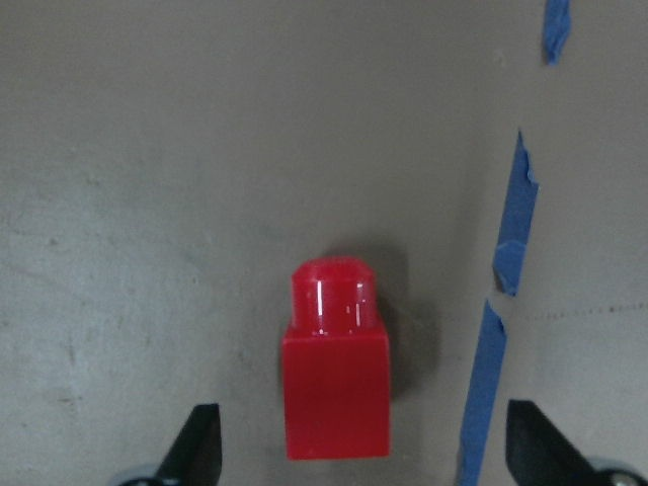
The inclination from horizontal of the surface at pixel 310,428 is 1°.
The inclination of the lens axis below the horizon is 82°.
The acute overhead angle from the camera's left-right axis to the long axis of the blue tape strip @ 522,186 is 82°.
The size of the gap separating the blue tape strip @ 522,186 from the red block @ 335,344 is 1.7 inches.
